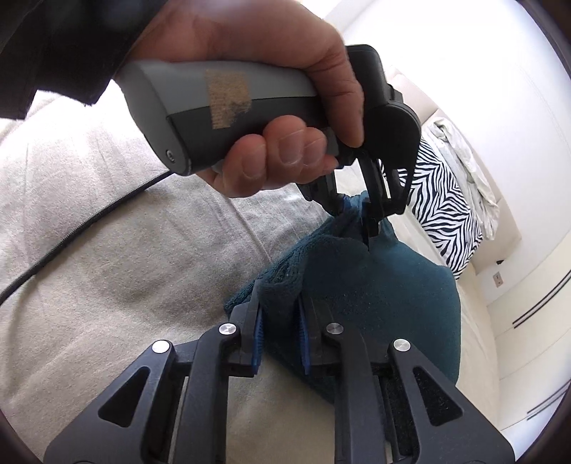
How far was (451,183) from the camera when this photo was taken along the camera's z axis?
24.37 inches

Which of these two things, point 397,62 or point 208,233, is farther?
point 397,62

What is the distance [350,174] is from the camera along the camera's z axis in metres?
0.415

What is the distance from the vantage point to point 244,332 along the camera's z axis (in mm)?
76

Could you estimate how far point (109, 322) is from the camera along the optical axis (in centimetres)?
7.8

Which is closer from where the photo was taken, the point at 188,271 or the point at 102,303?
the point at 102,303

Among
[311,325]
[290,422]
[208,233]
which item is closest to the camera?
[311,325]

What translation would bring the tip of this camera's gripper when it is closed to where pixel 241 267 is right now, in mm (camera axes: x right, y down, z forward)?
(-28, -13, 18)

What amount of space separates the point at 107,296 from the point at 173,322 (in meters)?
0.039

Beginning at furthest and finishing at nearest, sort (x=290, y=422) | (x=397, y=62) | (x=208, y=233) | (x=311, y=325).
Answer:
(x=397, y=62) > (x=208, y=233) > (x=290, y=422) > (x=311, y=325)

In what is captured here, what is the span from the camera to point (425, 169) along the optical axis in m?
0.625

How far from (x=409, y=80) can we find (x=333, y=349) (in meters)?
1.978

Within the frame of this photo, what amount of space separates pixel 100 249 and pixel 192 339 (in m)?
0.072

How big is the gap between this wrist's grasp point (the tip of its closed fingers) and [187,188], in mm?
105

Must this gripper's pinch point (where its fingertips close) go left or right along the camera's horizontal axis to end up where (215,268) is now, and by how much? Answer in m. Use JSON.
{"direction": "left", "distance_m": 0.042}

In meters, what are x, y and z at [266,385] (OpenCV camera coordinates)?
(-0.009, 0.089, 0.107)

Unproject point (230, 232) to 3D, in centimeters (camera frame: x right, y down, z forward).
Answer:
(-3.6, 0.0, 15.9)

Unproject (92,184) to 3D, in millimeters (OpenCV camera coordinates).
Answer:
(-125, -32, 106)

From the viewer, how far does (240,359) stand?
64mm

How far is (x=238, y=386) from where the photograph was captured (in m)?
0.099

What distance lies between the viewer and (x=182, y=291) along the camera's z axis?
0.374 feet

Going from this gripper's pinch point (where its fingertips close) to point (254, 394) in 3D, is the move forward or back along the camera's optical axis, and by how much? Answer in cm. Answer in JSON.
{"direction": "back", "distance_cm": 2.9}

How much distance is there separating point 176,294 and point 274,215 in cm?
11.1

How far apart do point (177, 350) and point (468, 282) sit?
1242 millimetres

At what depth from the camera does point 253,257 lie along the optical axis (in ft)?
0.516

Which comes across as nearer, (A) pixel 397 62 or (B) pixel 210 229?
(B) pixel 210 229
